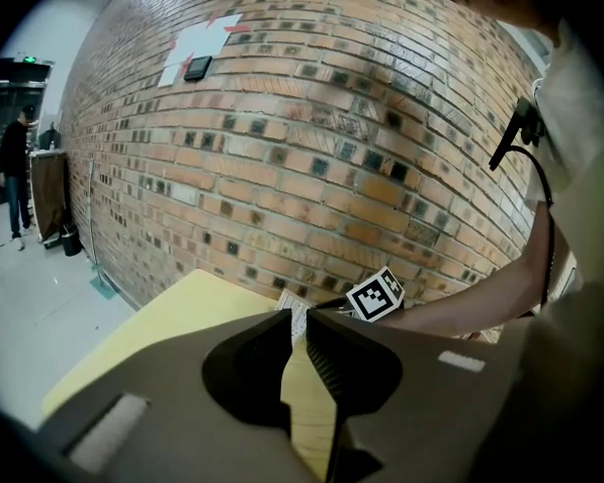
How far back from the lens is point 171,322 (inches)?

roughly 11.3 inches

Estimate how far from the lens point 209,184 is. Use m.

roughly 0.395 metres

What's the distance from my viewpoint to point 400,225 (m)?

roughly 0.380 metres

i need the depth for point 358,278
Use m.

roughly 0.446 metres

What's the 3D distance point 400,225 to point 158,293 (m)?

roughly 1.121 metres

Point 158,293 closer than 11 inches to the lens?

no

